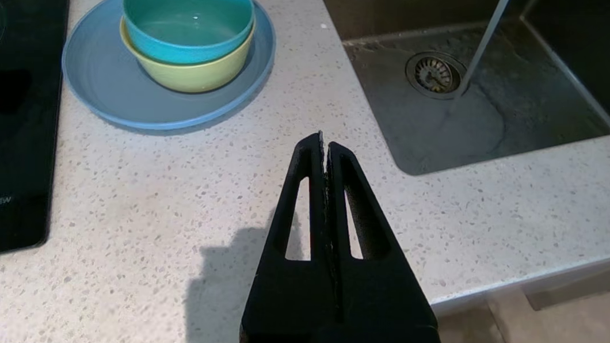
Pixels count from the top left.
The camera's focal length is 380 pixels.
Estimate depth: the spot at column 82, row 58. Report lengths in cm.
33.9cm
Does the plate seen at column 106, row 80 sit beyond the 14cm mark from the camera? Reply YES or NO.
YES
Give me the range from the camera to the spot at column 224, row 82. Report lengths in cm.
34.1cm
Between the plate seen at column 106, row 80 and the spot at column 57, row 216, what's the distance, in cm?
13.2cm
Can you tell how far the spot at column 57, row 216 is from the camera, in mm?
286mm
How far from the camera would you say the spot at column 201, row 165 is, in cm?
31.5cm
